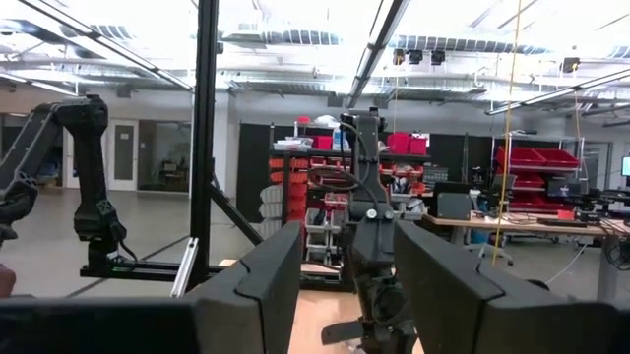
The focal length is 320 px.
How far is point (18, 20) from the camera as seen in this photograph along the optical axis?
371.0 centimetres

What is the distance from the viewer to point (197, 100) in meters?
0.71

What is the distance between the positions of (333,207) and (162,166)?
3.78 meters

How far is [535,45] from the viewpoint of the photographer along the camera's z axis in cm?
377.1

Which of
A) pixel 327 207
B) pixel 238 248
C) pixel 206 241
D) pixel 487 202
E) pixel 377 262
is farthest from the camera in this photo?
pixel 238 248

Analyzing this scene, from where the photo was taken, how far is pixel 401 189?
2.31m

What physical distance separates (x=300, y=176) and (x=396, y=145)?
32.62 inches

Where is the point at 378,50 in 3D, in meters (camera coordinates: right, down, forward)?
(0.665, -1.372, 3.409)

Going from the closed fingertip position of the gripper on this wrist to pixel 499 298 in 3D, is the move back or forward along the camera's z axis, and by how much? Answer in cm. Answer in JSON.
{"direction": "back", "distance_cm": 5.2}

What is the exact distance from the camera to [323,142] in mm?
2748

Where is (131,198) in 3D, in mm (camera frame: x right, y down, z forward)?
(-3046, 332, 5190)

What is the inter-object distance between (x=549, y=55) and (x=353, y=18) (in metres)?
2.58

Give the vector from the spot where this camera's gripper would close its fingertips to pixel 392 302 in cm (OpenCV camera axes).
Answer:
(9.0, 14.7, 31.1)

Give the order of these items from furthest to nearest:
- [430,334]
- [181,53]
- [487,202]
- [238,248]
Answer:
[181,53], [238,248], [487,202], [430,334]

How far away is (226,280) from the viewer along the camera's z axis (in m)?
0.07

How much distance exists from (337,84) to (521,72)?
261.8 centimetres

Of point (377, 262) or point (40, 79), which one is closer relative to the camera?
point (377, 262)

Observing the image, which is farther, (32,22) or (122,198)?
(122,198)

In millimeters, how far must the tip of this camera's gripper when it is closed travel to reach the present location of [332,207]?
2374

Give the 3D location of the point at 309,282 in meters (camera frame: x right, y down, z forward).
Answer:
(-0.016, 0.242, 0.734)

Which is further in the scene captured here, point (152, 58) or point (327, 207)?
point (152, 58)

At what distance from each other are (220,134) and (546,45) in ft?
14.93

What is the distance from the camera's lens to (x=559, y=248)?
14.158 feet

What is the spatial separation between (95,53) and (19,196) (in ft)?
16.48

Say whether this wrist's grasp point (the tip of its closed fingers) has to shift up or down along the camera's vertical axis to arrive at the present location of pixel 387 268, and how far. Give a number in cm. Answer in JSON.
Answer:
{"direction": "down", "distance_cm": 10.6}

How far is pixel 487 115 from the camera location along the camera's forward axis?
5.05 meters

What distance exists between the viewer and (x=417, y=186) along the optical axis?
2352 mm
